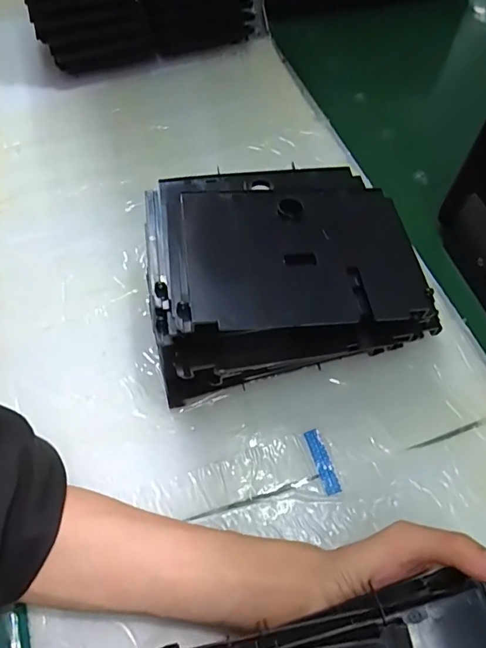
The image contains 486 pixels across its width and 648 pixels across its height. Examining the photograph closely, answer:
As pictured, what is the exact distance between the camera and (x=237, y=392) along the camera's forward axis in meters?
0.379

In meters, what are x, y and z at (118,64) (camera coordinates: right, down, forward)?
(-0.163, -0.341, 0.601)

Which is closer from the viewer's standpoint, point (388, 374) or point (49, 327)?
point (388, 374)

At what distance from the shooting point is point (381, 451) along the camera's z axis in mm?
351

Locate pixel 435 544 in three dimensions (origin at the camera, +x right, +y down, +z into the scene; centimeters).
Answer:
(10.5, 12.0, 24.9)

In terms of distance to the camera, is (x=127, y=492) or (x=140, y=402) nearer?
(x=127, y=492)

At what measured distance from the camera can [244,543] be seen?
11.36 inches

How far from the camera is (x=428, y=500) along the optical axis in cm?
33.3

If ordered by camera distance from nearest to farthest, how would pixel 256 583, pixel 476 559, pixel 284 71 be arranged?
pixel 476 559
pixel 256 583
pixel 284 71

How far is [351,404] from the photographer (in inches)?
14.52

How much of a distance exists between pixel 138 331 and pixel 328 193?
0.664 feet

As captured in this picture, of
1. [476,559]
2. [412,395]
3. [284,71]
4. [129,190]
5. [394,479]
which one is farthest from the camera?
[284,71]

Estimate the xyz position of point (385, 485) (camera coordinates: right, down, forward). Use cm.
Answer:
(10.6, 11.9, 33.8)

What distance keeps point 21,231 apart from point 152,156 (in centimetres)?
16.5

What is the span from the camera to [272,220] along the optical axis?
1.128 feet

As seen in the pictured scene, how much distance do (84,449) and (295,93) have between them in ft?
1.587

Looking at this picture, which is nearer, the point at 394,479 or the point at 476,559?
the point at 476,559

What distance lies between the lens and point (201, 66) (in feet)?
2.032

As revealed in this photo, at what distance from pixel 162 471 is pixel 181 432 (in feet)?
0.110

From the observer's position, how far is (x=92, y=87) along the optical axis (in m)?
0.585

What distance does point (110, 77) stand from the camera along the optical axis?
0.598 metres

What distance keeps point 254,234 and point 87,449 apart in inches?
8.33

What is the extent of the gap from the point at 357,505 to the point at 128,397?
0.655ft
